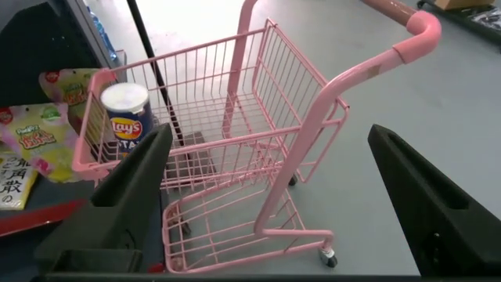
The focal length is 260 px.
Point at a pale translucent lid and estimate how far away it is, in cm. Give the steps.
Position in the image: (124, 97)
Opposite edges: (100, 98), (148, 98)
Size in pixels = 148 - 100 = 48 px
True size ≈ 6.9 cm
Distance from the camera = focal length · true size / size in pixels = 260 · 6.9 / 48 = 37.4 cm
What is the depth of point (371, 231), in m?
1.102
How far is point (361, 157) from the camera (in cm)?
134.1
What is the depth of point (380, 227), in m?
1.114
